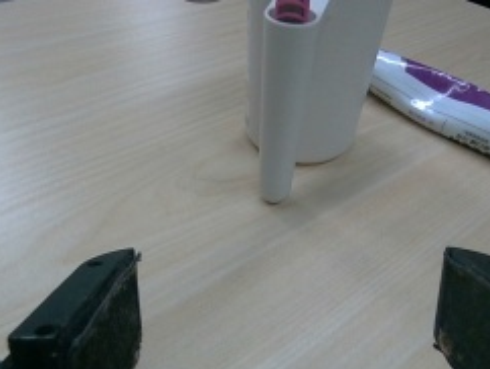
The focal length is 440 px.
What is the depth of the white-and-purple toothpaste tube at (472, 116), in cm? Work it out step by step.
True span: about 3.5 cm
Endpoints: (460, 141), (484, 92)
Apparent span = sqrt((484 - 460)^2 + (141 - 92)^2) = 55 px
Distance from the camera = focal length * true span / apparent span = 440 * 3.5 / 55 = 28.0 cm
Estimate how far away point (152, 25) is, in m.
0.410
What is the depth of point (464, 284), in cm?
8.9
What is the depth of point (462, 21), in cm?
46.9
